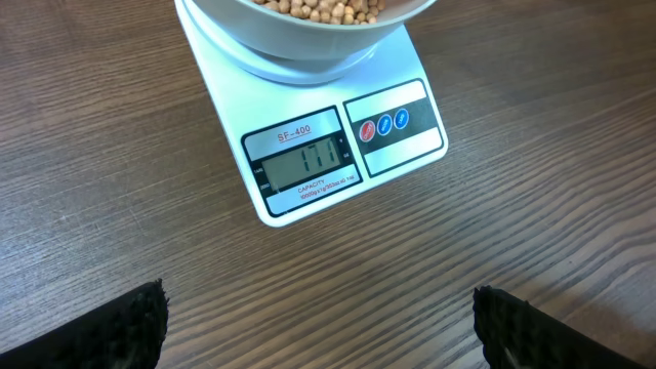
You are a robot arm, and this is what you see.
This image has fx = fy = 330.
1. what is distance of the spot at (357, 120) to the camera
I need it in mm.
229 mm.
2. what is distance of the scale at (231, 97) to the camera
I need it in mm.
205 mm.
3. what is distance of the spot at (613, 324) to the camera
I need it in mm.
285 mm.
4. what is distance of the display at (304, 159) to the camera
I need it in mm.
217 mm.
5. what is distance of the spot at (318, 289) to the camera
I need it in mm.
224 mm.
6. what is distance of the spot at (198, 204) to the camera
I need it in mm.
212 mm.
